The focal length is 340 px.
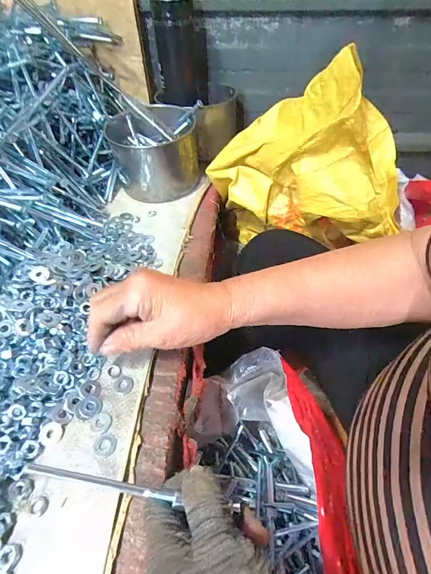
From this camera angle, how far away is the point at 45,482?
10.47 inches

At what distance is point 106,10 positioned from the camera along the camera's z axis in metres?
0.505

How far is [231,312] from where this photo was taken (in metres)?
0.295

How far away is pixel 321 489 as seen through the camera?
0.295 metres

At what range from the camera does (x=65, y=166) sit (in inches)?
19.33

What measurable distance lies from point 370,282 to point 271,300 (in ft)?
0.320

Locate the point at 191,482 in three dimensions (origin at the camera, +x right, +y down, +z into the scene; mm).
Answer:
(-16, 133, 230)

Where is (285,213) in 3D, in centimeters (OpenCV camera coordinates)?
(10.8, -11.4, 52.3)

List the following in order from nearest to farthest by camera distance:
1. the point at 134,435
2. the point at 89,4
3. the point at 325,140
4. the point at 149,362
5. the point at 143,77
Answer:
the point at 134,435, the point at 149,362, the point at 325,140, the point at 89,4, the point at 143,77

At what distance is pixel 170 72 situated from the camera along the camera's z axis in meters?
0.530

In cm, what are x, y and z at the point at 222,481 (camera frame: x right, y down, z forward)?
(0.9, 24.3, 42.3)

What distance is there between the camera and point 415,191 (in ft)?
1.889

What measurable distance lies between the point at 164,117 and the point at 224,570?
55.8 cm

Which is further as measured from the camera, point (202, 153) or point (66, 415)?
point (202, 153)

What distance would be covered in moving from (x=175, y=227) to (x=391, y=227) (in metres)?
0.339

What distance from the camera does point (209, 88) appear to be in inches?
23.10

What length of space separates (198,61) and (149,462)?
0.587 m

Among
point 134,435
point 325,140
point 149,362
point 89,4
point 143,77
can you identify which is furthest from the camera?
point 143,77

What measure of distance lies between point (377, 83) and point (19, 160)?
0.575 meters

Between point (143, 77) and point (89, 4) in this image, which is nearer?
point (89, 4)

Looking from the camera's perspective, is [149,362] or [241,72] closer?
[149,362]

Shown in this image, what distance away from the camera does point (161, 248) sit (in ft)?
1.485

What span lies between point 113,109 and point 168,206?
0.644 feet
